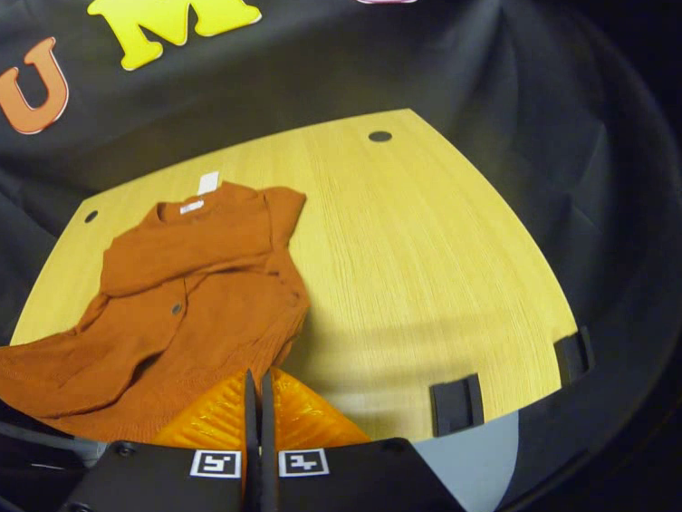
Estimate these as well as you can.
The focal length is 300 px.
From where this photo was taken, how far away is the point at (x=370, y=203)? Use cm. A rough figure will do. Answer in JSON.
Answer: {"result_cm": 52}
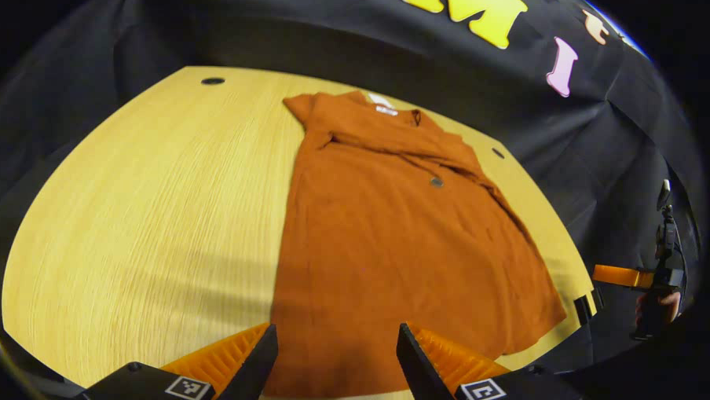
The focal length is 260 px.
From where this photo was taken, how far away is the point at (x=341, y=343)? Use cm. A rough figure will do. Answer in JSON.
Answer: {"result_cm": 15}
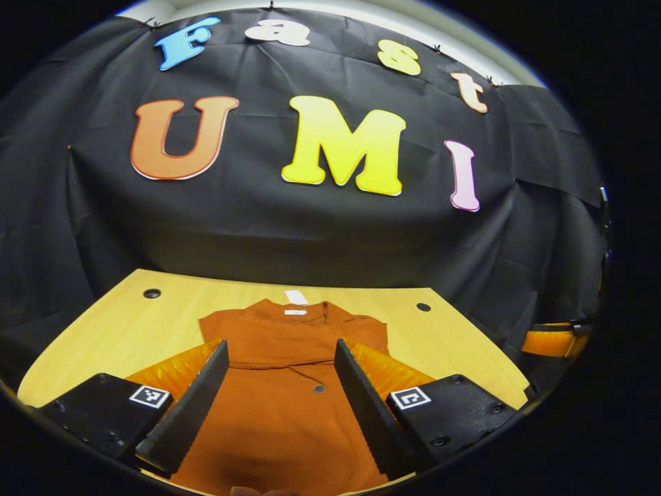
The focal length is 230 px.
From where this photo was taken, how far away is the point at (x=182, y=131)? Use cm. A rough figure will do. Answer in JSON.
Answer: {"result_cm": 41}
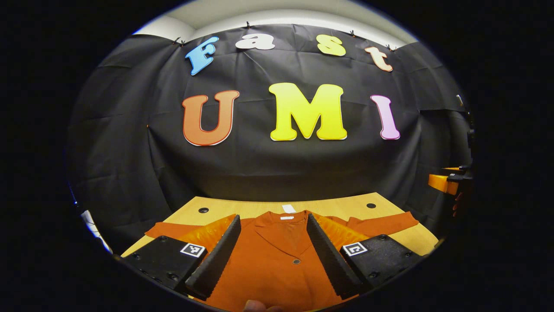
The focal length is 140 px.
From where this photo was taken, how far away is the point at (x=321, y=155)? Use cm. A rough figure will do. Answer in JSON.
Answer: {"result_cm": 58}
